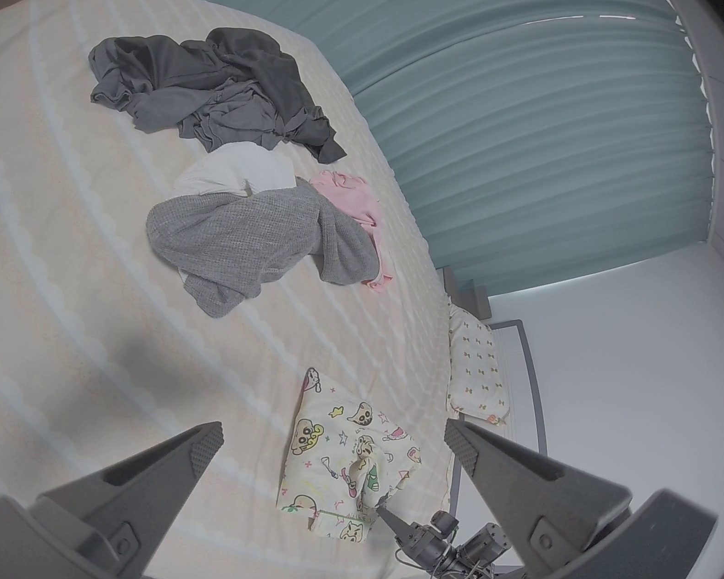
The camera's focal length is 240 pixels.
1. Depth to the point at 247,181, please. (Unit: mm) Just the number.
235
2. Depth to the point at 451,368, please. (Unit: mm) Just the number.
1132
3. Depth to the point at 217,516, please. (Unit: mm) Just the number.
149
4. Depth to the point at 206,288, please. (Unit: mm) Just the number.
210
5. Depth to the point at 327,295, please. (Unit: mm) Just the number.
420
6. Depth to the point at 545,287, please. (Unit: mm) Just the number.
1606
